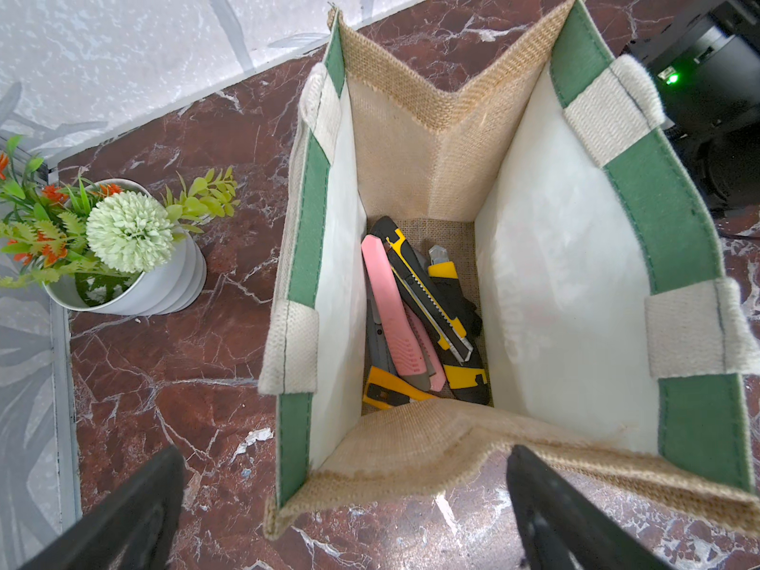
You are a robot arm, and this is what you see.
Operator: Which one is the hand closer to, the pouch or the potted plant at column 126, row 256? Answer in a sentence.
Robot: That would be the pouch.
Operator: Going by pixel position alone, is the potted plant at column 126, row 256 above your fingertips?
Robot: Yes.
